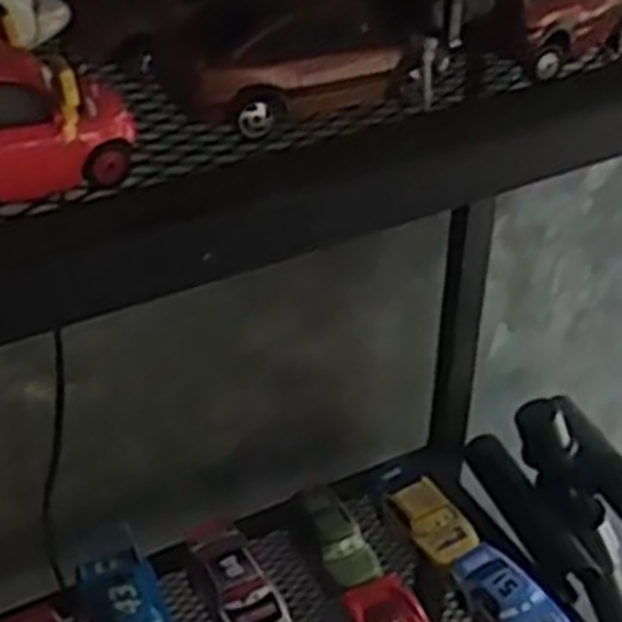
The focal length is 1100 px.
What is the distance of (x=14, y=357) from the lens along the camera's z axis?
542mm

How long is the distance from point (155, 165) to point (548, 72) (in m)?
0.102

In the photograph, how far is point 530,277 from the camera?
0.683m

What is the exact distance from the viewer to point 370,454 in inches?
27.80

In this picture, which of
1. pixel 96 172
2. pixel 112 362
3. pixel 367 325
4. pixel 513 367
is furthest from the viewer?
pixel 513 367

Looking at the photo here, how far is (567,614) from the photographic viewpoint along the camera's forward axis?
21.87 inches

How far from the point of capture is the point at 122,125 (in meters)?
0.243

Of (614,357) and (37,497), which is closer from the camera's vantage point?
(37,497)

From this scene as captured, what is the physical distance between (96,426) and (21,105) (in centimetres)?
36.6

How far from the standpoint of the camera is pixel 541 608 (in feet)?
1.798

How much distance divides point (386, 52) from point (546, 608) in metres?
0.366

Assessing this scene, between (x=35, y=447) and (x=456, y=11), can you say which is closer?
(x=456, y=11)

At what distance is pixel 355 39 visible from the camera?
0.873 feet

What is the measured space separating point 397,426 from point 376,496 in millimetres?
86

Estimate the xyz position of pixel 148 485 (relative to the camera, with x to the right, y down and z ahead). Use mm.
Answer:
(-87, 94, 594)

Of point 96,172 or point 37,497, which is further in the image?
point 37,497

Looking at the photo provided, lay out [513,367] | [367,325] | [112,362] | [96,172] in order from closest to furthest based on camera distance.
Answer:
1. [96,172]
2. [112,362]
3. [367,325]
4. [513,367]

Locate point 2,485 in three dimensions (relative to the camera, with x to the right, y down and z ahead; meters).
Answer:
(-0.162, 0.092, 0.587)

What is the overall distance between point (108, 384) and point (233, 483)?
0.331ft

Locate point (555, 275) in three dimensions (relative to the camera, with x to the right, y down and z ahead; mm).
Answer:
(154, -23, 691)

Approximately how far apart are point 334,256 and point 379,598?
183 millimetres

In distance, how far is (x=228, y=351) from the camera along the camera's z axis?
59.6 cm

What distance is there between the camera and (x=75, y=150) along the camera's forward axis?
0.766 feet
